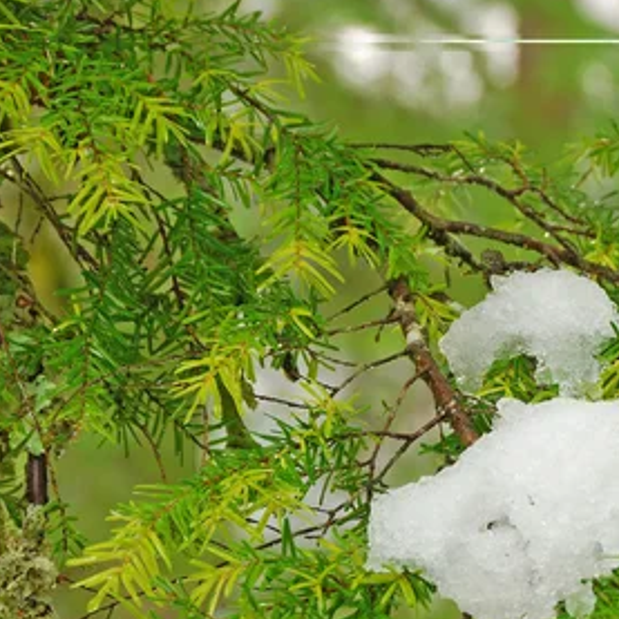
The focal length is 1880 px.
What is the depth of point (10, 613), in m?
0.677
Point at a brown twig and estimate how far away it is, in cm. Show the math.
Location: (430, 365)
Edges: (392, 282), (468, 445)
Apparent size = √((468 − 392)² + (445 − 282)²) = 180 px
Real size ≈ 6.5 cm
Depth = focal length × real size ÷ apparent size = 1880 × 6.5 ÷ 180 = 67.9 cm
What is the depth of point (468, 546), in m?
0.625
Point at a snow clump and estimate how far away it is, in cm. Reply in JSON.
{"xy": [548, 506], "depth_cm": 62.7}
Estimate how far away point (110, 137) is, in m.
0.713
